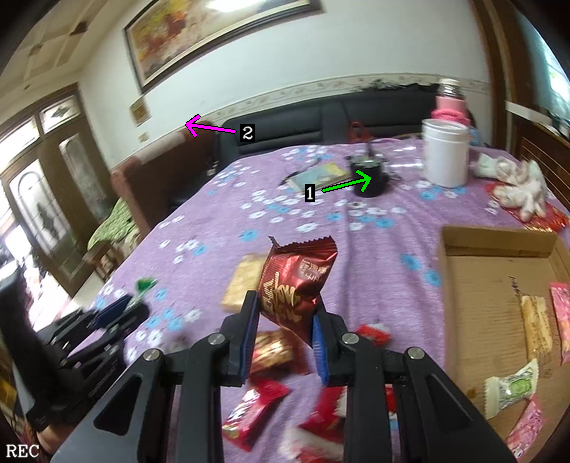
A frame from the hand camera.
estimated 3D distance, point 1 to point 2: 2043 mm
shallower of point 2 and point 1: point 1
